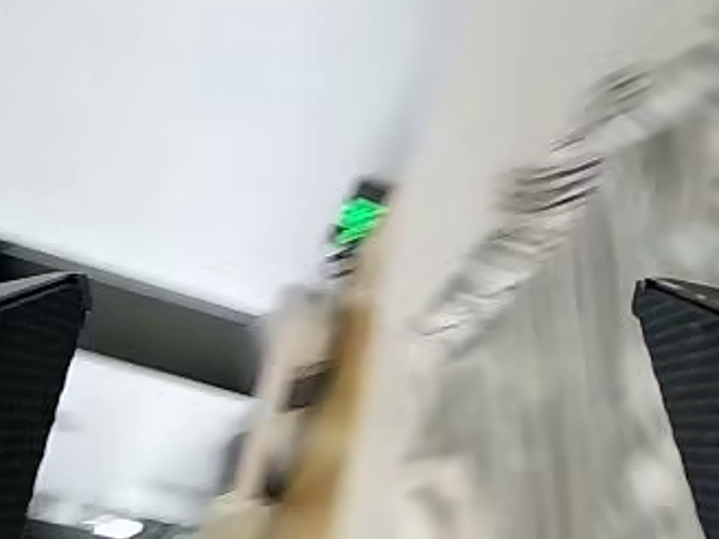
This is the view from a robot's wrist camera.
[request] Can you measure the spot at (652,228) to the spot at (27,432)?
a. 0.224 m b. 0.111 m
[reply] a.
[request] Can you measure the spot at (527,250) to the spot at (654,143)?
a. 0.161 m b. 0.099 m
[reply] b.
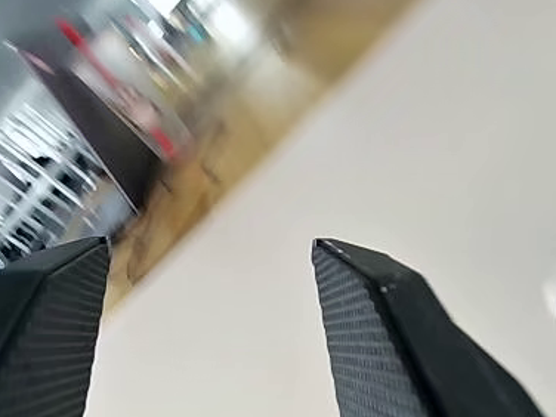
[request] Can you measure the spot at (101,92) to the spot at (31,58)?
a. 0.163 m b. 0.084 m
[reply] b.
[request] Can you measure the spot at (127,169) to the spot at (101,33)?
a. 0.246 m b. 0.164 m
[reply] b.
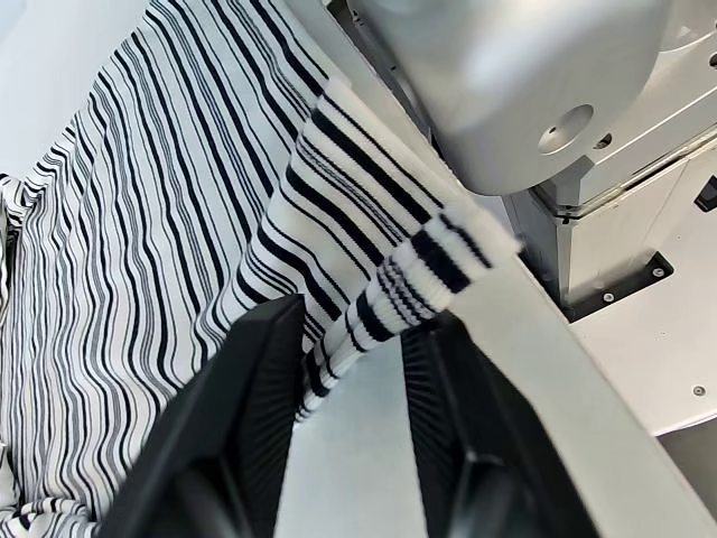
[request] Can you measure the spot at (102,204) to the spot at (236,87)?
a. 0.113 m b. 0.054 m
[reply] a.
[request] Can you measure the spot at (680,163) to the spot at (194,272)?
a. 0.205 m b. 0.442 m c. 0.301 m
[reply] c.
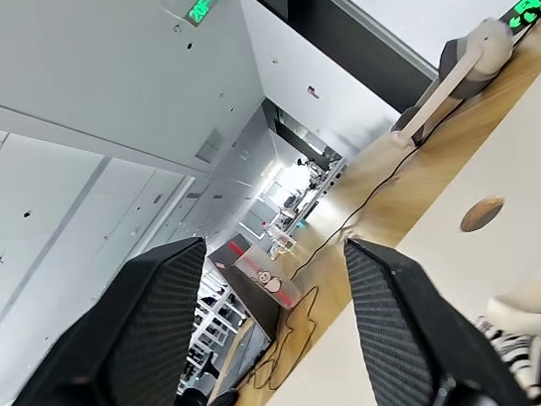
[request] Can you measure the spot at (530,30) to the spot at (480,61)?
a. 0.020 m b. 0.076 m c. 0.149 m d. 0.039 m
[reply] c.
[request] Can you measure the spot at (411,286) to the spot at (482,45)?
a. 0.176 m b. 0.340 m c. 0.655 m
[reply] c.
